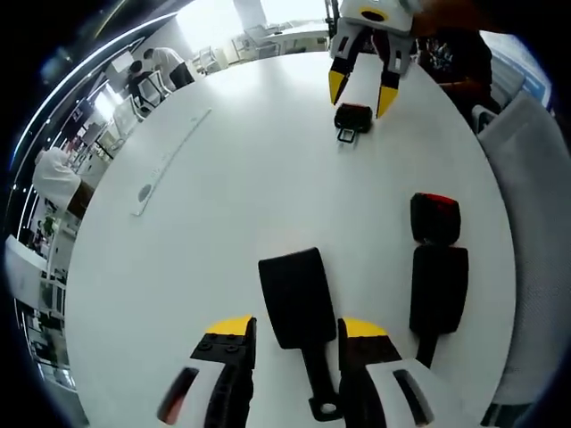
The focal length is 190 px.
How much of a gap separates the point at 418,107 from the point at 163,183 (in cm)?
46.5

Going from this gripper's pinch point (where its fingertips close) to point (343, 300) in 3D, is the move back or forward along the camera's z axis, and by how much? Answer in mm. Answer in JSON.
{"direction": "forward", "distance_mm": 30}

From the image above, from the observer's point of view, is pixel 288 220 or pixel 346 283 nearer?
pixel 346 283

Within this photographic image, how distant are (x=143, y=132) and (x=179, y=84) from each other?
2.50 m

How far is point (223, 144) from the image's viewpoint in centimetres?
26.2

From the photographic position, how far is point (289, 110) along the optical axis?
26.9 cm

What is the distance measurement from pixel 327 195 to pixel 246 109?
0.25m

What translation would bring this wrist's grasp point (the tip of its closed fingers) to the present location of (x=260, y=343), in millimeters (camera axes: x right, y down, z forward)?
(-30, 44, 26)

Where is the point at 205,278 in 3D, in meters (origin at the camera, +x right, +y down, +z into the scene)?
(-0.089, 0.054, 0.177)

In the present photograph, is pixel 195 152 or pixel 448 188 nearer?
pixel 448 188

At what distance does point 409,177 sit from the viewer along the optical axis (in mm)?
178

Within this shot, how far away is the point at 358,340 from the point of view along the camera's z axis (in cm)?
7.4

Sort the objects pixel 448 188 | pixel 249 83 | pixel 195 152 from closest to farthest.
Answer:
pixel 448 188
pixel 195 152
pixel 249 83

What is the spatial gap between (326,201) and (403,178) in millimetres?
95

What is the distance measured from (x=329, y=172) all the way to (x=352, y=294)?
5.08 inches

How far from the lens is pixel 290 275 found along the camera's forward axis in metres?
0.13

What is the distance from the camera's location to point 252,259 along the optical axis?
0.576ft

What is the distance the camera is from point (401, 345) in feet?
0.38

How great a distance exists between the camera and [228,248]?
186 mm

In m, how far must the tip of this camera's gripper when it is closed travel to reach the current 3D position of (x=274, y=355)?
0.06

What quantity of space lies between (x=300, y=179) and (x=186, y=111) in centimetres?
43.5

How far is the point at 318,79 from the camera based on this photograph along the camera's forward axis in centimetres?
31.0

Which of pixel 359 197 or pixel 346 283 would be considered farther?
pixel 359 197

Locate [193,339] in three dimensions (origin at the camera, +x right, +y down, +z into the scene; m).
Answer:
(-0.102, 0.117, 0.152)

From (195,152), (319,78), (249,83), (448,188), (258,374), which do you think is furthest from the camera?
(249,83)

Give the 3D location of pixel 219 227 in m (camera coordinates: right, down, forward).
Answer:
(-0.079, 0.001, 0.199)

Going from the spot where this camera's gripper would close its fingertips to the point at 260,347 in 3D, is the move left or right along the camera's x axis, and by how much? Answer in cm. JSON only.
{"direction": "left", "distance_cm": 3.0}
